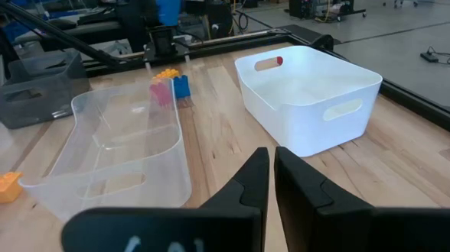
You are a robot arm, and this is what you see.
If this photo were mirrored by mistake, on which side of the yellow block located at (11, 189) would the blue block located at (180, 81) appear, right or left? Left
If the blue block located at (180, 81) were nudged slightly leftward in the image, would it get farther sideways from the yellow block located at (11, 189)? No
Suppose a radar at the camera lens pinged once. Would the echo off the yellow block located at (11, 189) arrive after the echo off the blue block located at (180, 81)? No
